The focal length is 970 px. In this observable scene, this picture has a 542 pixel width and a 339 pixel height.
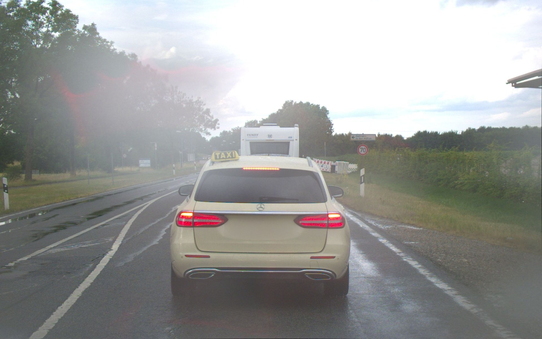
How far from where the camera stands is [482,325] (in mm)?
8495

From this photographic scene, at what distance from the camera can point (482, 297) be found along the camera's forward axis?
10545 millimetres

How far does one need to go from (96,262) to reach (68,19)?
54.5 meters

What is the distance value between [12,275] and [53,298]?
2301 mm

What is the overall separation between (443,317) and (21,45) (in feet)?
158

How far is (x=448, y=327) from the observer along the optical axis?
27.8 ft

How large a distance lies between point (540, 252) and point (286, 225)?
794 cm

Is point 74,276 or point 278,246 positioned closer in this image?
point 278,246

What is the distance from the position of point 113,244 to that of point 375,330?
8405mm

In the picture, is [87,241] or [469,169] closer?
[87,241]

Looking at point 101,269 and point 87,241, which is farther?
point 87,241

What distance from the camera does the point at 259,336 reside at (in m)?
8.61

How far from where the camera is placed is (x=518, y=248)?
53.0 feet

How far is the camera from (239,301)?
9.07m

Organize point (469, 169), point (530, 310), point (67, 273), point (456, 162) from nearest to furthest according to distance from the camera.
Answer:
point (530, 310)
point (67, 273)
point (469, 169)
point (456, 162)

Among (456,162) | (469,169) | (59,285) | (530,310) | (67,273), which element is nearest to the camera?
(530,310)

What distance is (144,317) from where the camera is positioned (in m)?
8.93

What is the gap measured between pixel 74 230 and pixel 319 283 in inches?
464

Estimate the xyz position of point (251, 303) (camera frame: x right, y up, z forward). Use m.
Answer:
(-0.17, -1.28, 9.10)

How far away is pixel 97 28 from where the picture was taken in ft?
225

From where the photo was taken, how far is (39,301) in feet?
32.7

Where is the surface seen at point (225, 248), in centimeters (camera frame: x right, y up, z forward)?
(-41, -76, 900)

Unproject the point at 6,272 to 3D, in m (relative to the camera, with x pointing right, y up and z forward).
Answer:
(-3.41, -1.37, 12.56)
